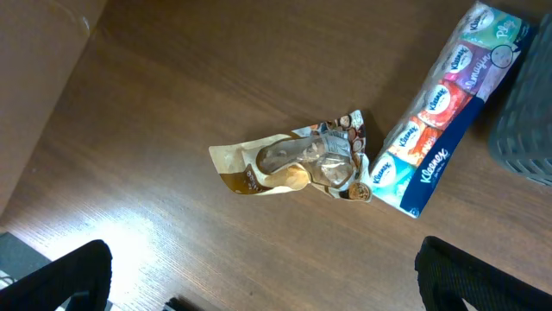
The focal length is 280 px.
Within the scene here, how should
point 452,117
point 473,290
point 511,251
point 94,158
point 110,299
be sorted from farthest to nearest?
point 94,158 > point 110,299 > point 511,251 > point 452,117 > point 473,290

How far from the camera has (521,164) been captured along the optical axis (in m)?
0.299

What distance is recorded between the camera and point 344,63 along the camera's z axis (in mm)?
418

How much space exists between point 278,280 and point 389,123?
0.275m

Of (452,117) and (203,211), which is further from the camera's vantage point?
(203,211)

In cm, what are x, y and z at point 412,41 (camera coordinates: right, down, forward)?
(19.8, -16.7, 40.4)

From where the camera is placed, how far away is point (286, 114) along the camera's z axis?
426 millimetres

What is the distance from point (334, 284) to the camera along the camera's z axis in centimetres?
38.9

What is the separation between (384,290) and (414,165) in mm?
178

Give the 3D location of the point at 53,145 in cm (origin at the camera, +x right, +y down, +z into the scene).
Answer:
(-39.8, -1.9, 49.5)

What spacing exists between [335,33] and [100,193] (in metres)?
0.462

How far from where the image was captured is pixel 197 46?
46.5cm

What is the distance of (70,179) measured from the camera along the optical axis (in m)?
0.482

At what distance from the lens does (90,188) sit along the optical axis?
47.3 centimetres

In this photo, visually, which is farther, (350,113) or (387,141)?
(350,113)

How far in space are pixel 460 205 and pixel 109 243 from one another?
533 millimetres

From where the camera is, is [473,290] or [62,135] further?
[62,135]

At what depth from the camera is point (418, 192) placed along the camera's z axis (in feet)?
1.075

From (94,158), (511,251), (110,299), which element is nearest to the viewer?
(511,251)

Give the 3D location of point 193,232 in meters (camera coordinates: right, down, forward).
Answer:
(-0.129, 0.118, 0.432)

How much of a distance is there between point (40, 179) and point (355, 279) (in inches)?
21.83

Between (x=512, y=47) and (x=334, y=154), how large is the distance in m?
0.239

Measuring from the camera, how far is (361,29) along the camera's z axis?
0.419 m
